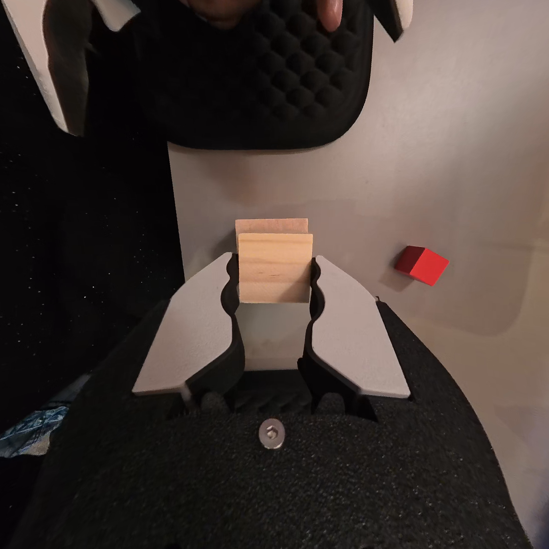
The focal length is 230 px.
[request] Say how far the point at (278, 22) is from the pale wooden cube near (275, 267).
(a) 10 cm
(b) 3 cm
(c) 6 cm
(d) 18 cm
[reply] d
[request] Estimate how far from the lens the pale wooden cube near (275, 267) is.
(a) 3 cm
(b) 2 cm
(c) 7 cm
(d) 12 cm
[reply] d
[request] what is distance of the point at (163, 109) to the camera
(a) 33 cm
(b) 17 cm
[reply] b
[request] Looking at this photo, would you say the point at (375, 354) is nearer to the camera than the point at (278, 22)?
(a) No
(b) Yes
[reply] b
[request] Give the depth of the point at (276, 441) relative to the camera.
(a) 15 cm
(b) 7 cm
(c) 5 cm
(d) 11 cm
[reply] c
